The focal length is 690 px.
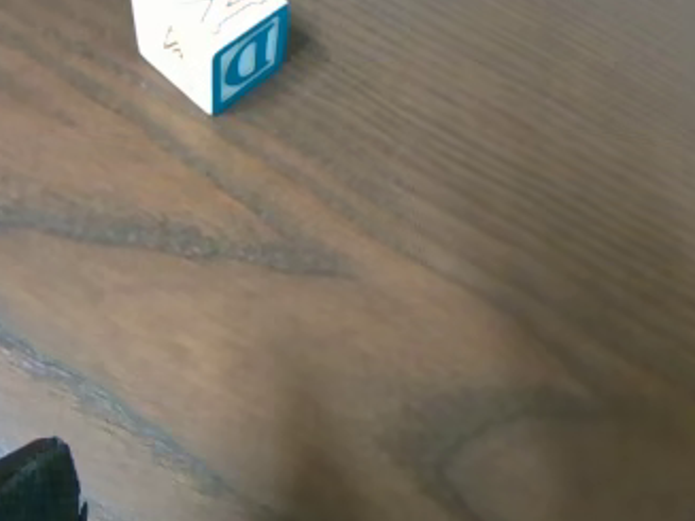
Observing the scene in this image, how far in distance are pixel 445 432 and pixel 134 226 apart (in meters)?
0.099

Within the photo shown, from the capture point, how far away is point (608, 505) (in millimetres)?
181

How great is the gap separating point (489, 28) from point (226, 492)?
0.172m

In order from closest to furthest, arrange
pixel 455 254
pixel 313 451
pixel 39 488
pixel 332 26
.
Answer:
1. pixel 39 488
2. pixel 313 451
3. pixel 455 254
4. pixel 332 26

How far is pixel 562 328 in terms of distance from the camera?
0.649 ft

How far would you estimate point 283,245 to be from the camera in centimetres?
19.3

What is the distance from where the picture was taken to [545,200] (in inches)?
8.41

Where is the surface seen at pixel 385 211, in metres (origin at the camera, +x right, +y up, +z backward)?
(0.012, 0.014, -0.203)

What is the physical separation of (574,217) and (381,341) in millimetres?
76

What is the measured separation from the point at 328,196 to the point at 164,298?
0.054 meters

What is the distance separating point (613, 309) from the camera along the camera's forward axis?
20.3 cm

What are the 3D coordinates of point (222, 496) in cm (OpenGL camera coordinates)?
(-2.9, -5.5, -16.7)

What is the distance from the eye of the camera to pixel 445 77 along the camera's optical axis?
0.225 m

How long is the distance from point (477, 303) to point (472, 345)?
0.013m

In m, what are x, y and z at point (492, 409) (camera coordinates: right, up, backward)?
(0.039, -0.040, -0.186)

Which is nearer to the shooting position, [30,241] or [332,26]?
[30,241]

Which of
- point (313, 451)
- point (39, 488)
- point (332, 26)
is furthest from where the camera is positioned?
point (332, 26)

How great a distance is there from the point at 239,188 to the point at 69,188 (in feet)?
0.145

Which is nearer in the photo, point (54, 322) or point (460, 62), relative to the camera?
point (54, 322)

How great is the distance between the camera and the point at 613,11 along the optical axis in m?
0.251

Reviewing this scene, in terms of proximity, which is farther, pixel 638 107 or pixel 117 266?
pixel 638 107

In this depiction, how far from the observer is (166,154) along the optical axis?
0.198 m

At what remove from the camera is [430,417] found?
0.182m
